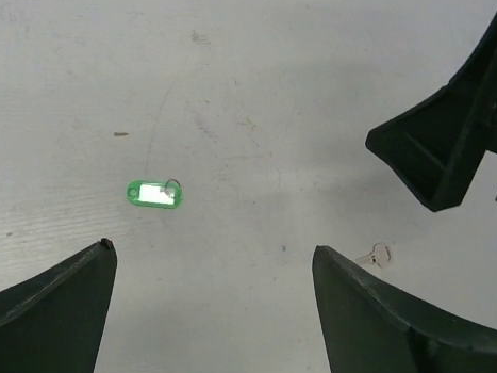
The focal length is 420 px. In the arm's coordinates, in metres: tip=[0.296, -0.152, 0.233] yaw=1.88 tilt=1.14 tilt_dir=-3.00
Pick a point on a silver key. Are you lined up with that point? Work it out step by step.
Silver key: at (380, 256)
Going straight down, the gripper lands at: (131, 278)
Error right in the picture ≈ 0.255 m
Error up in the picture ≈ 0.030 m
Picture right, in the arm's axes = (cos(yaw), sin(yaw)) = (cos(1.88), sin(1.88)) = (-0.304, 0.953)
Picture up, in the arm's axes = (-sin(yaw), cos(yaw)) = (-0.953, -0.304)
Move = error right × picture right + error up × picture up = 0.255 × (-0.304, 0.953) + 0.030 × (-0.953, -0.304) = (-0.106, 0.234) m
Target = tip + move = (0.296, -0.152) + (-0.106, 0.234) = (0.190, 0.082) m
Distance to move = √((-0.106)² + 0.234²) = 0.257 m
Lined up (within 0.02 m)? 0.257 ≥ 0.02, so no
